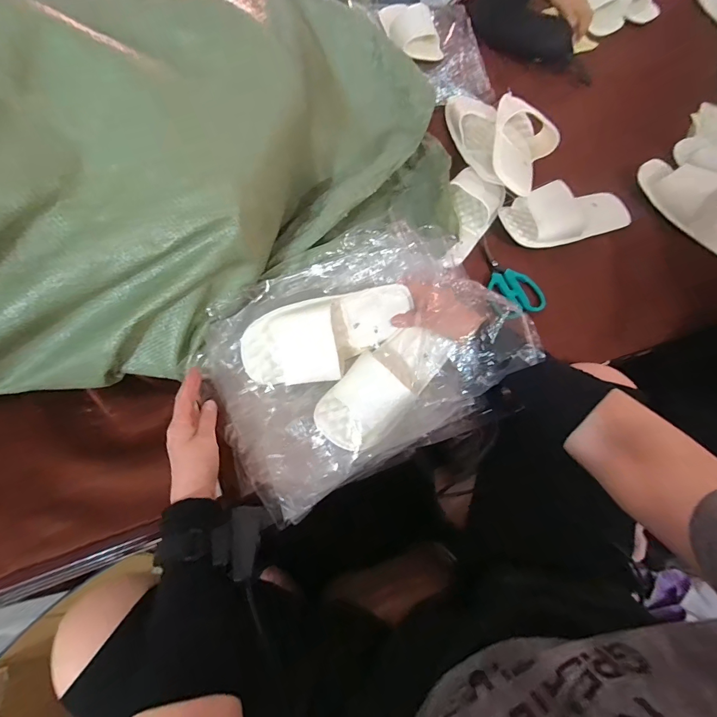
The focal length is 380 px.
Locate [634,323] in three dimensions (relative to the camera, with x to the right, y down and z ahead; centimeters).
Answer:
(43.7, -5.5, 59.7)

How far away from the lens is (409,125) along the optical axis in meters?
0.613

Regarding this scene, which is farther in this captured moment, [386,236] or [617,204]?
[617,204]

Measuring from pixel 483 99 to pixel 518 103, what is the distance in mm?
148

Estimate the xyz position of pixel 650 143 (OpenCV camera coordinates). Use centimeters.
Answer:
(75.0, -55.1, 96.8)

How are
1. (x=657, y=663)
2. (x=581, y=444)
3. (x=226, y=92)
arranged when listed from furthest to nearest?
(x=226, y=92) → (x=581, y=444) → (x=657, y=663)

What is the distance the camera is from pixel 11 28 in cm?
37.4

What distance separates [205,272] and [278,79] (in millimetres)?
263

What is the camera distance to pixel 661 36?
2.880 feet

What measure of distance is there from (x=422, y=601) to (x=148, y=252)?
1.802ft

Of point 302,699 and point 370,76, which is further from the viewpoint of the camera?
point 370,76

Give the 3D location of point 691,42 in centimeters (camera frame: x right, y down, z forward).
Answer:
(74.3, -70.7, 84.3)

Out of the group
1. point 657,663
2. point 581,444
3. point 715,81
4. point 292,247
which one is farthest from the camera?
point 715,81

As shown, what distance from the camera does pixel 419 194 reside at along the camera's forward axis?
68.2 centimetres

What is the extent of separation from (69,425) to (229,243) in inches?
12.82

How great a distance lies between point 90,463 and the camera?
18.91 inches

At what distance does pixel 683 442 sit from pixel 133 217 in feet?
2.005

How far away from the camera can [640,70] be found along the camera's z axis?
925 millimetres

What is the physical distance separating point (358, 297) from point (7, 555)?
51.7 centimetres

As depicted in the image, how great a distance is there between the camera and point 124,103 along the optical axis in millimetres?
430

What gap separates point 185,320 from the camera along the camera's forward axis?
0.491 m

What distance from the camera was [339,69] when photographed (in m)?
0.612

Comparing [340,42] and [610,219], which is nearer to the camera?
[340,42]
